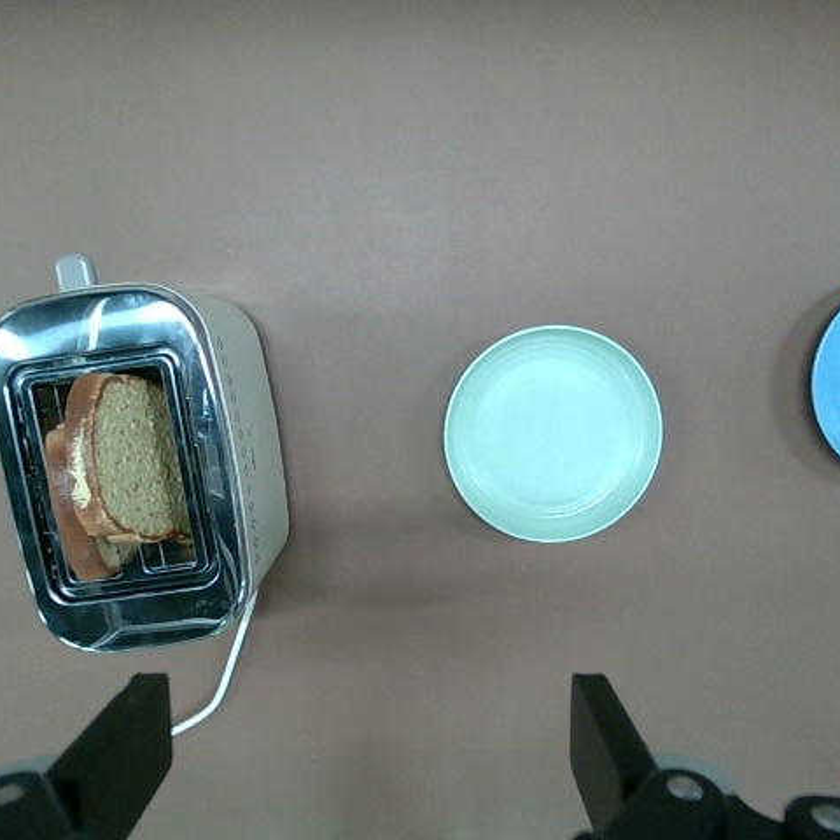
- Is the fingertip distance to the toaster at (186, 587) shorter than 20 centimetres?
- no
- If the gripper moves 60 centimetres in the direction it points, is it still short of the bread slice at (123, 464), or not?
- no
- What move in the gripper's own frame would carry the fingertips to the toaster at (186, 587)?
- left: 14.8 centimetres, then down: 7.4 centimetres, then forward: 29.6 centimetres
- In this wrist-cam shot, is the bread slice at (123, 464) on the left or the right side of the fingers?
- left
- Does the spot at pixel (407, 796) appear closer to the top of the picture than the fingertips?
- no
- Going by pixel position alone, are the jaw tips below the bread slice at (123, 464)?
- yes
